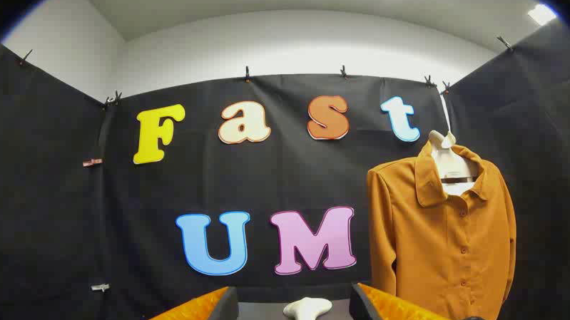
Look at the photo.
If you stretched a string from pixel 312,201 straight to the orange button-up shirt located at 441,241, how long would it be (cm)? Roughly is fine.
61 cm
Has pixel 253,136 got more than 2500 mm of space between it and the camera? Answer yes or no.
No
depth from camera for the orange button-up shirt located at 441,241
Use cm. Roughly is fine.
40 cm
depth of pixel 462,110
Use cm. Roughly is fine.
108 cm
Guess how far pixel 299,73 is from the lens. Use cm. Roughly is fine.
121 cm
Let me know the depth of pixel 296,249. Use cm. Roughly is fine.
90 cm
